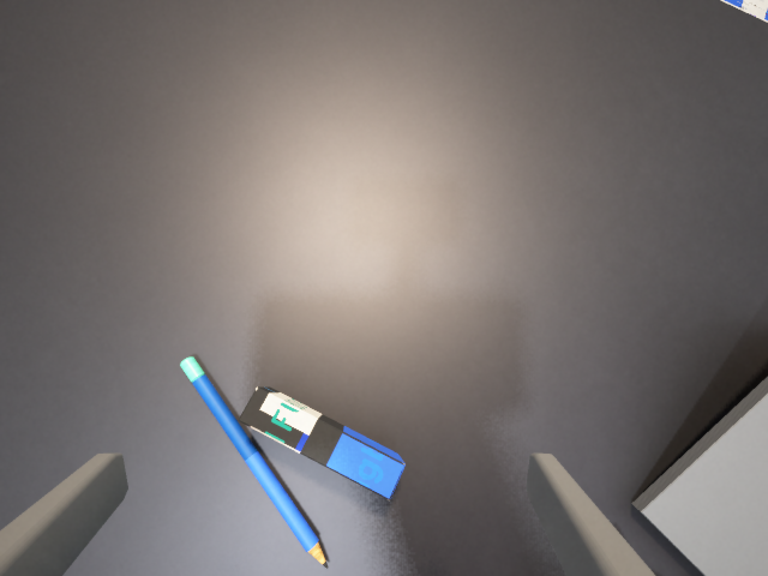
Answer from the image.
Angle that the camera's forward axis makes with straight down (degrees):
15
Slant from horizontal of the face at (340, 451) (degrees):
0
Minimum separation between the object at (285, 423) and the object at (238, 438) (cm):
0.8
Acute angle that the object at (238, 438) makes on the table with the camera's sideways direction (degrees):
52
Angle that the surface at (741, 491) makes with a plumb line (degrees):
74
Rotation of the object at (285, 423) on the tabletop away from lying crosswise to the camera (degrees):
26
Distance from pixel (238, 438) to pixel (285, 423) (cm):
3.9
